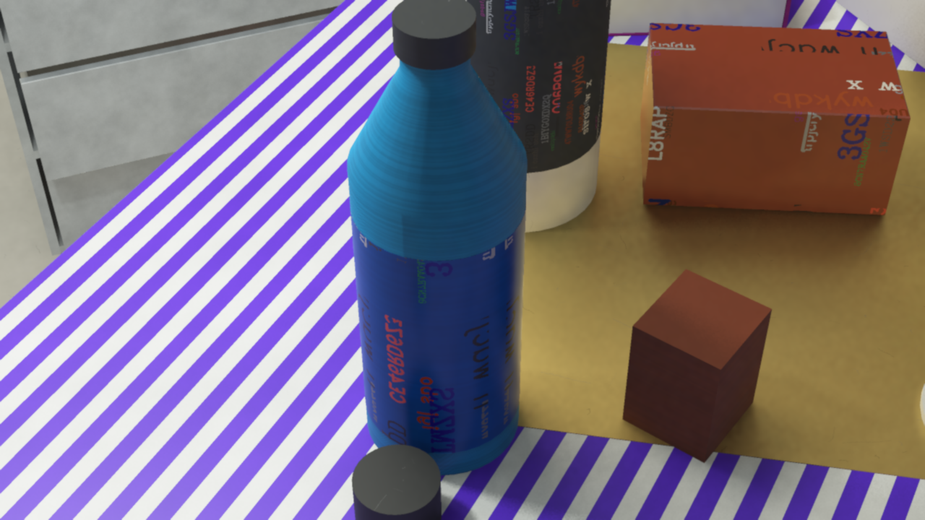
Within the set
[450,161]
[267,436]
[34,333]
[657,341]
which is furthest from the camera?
[34,333]

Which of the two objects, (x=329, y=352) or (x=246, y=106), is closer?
(x=329, y=352)

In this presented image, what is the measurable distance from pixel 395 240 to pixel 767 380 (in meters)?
0.222

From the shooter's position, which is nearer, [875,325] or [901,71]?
[875,325]

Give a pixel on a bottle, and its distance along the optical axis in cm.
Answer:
[439, 248], 51.5 cm

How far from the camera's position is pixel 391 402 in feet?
1.914

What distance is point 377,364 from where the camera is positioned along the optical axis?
1.885 ft

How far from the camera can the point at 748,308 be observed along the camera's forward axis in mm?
595

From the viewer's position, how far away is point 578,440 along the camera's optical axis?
62.0 centimetres

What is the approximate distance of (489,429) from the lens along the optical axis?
595 millimetres

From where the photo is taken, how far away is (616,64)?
33.11 inches

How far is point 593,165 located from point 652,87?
5.1 cm

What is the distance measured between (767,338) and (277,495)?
248mm

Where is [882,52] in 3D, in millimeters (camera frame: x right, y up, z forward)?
(224, 111, 733)

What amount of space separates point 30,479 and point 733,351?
311mm

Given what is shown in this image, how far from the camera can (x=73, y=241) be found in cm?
176.6

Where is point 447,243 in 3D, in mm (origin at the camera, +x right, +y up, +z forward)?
(-6, 6, 513)

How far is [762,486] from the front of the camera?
600 millimetres

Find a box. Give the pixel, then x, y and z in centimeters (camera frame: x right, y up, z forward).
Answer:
[771,118], at (15.7, 7.2, 69.7)
